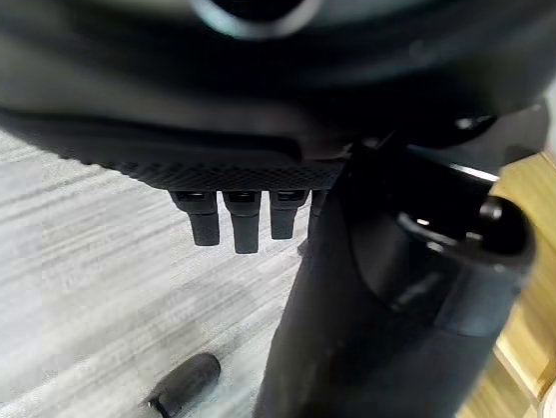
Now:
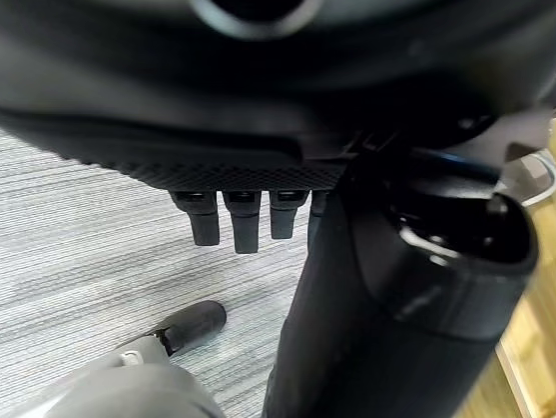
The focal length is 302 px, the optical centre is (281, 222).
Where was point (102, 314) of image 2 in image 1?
[91, 395]
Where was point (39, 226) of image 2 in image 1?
[11, 320]
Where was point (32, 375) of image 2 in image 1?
out of view
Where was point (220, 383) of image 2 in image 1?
out of view
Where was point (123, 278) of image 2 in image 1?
[107, 352]
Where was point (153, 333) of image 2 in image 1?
[147, 402]
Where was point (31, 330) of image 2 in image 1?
out of view
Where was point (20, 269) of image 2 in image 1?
out of view
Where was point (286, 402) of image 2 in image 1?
on the gripper
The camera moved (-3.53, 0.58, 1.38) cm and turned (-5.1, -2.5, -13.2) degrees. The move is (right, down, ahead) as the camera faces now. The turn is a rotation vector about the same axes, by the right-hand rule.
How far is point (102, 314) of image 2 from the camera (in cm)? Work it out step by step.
In image 1: (91, 395)
Lens distortion: small
With the camera's turn undone = (91, 395) rotated by (5.1, 2.5, 13.2) degrees = (87, 315)
Parallax in x = 87 - 102 = -15 px
Pixels from centre = 87 - 281 = -194 px
Depth = (focal length * move right - pixels from centre * move ahead) / parallax = (302 * (-3.53) - (-194) * 1.38) / (-15) = (-1066.06 - (-267.72)) / (-15) = -798.34 / (-15) = 53.2 cm
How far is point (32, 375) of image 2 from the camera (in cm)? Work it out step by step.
In image 1: out of view, so can't triangulate
Depth ~ 49.5 cm
